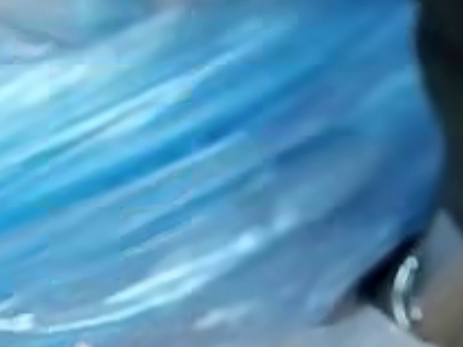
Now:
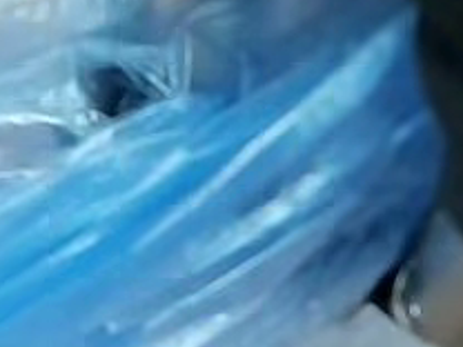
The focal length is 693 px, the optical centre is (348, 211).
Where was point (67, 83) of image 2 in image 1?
moved
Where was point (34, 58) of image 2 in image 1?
moved
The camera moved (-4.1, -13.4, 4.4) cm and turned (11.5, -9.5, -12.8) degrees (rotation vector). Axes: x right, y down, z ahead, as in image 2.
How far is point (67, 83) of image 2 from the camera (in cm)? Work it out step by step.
In image 1: it moved, so can't triangulate
Depth by eye ≈ 10.6 cm
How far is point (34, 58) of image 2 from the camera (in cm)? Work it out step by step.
In image 1: it moved, so can't triangulate
Depth by eye ≈ 10.6 cm
